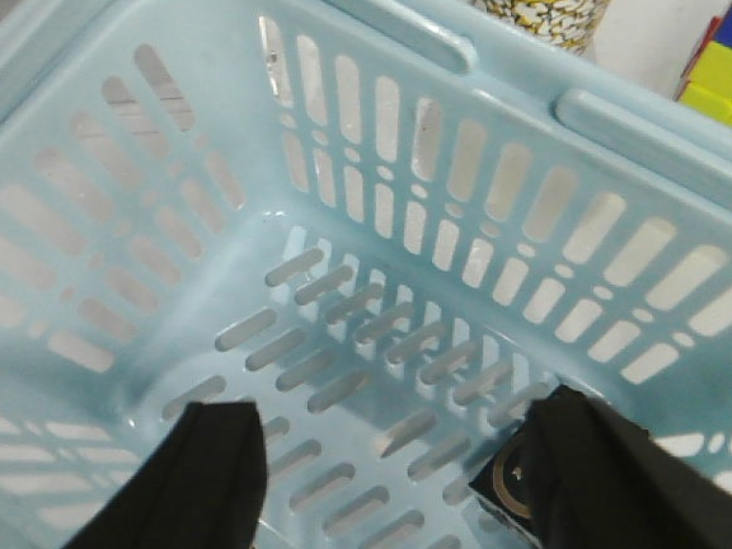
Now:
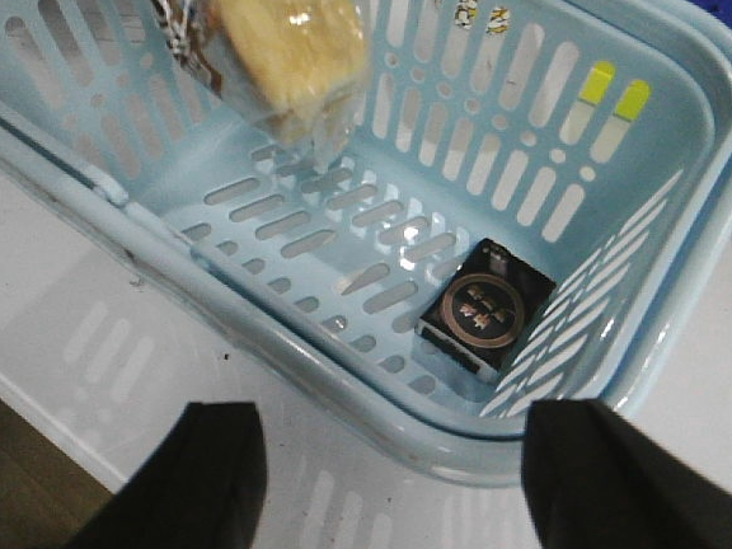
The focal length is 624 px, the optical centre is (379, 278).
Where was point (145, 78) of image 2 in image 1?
[124, 245]
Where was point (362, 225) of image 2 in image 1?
[399, 361]
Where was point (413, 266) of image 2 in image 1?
[463, 411]
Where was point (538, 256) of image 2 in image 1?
[617, 393]
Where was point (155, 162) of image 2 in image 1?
[153, 313]
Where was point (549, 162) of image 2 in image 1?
[631, 317]
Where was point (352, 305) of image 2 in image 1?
[394, 471]
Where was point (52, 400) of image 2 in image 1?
out of view
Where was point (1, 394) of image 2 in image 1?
out of view
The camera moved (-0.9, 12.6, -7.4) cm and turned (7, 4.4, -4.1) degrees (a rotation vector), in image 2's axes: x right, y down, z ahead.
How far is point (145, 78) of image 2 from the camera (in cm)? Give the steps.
Match in image 1: (124, 245)
Lens distortion: small
Without the rotation = (124, 245) rotated by (-7, -4.4, 4.1) degrees = (67, 301)
Disparity in y = 301 - 78 = 223 px
Pixels from centre = 301 - 278 = 23 px
Depth = (focal length * move down - pixels from centre * move ahead) / disparity = (624 * 12.6 - 23 * (-7.4)) / 223 = (7862.4 - (-170.2)) / 223 = 8032.6 / 223 = 36.0 cm
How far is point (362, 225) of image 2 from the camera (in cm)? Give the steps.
Match in image 1: (399, 361)
Lens distortion: small
Without the rotation = (399, 361) rotated by (-7, -4.4, 4.1) degrees = (342, 440)
Disparity in y = 440 - 225 = 215 px
Pixels from centre = 440 - 278 = 162 px
Depth = (focal length * move down - pixels from centre * move ahead) / disparity = (624 * 12.6 - 162 * (-7.4)) / 215 = (7862.4 - (-1198.8)) / 215 = 9061.2 / 215 = 42.1 cm
